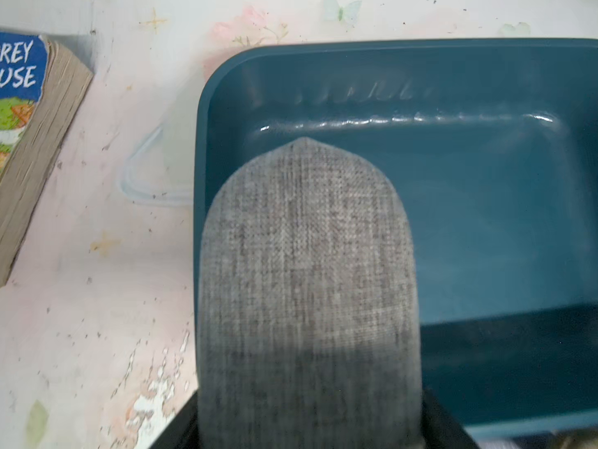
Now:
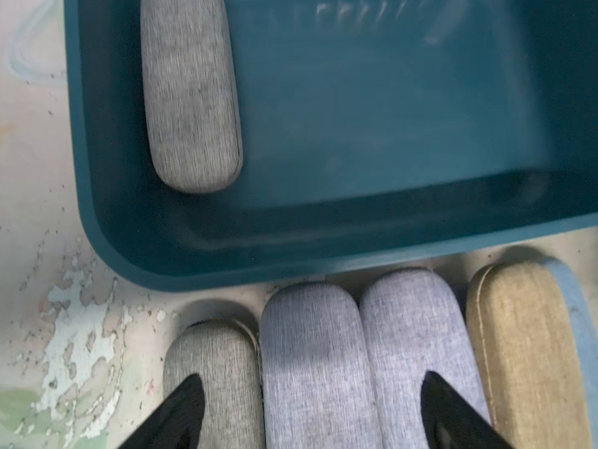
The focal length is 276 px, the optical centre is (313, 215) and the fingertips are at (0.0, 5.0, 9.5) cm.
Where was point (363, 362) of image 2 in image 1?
out of view
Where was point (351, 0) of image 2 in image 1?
[419, 134]
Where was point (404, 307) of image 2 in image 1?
out of view
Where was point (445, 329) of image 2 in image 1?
out of view
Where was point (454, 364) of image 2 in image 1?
out of view
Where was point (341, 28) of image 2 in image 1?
[411, 160]
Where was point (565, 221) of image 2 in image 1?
out of view
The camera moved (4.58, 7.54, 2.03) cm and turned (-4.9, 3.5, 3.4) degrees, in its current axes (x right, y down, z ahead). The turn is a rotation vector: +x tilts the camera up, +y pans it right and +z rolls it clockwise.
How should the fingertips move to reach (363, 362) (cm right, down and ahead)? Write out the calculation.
In image 1: out of view, so can't triangulate
Depth ≈ 15.4 cm
Right of the camera ≈ 2.8 cm
Down from the camera ≈ 7.6 cm
Offset = (right, down, depth) − fingertips = (2.8, 7.6, 15.4) − (0.0, 5.0, 9.5) = (2.8, 2.6, 5.9) cm
If I closed now, would that point be between the fingertips? no
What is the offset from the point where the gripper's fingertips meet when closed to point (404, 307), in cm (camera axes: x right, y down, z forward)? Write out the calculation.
In image 1: out of view, so can't triangulate
Depth ≈ 15.9 cm
Right of the camera ≈ 5.3 cm
Down from the camera ≈ 4.9 cm
Offset = (right, down, depth) − fingertips = (5.3, 4.9, 15.9) − (0.0, 5.0, 9.5) = (5.3, -0.1, 6.4) cm
If I closed now, would that point be between the fingertips? no
